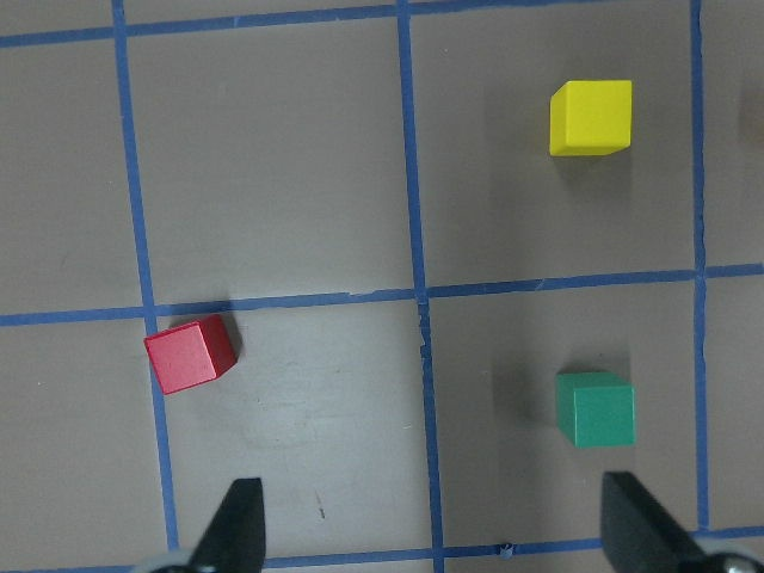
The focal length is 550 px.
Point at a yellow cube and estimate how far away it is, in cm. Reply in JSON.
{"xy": [590, 110], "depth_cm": 41.8}
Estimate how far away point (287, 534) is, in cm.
50.3
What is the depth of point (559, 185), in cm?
47.2
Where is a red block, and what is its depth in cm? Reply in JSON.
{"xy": [189, 355], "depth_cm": 43.9}
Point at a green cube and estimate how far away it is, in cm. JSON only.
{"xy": [595, 400], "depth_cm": 43.8}
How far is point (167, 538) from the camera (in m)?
0.505
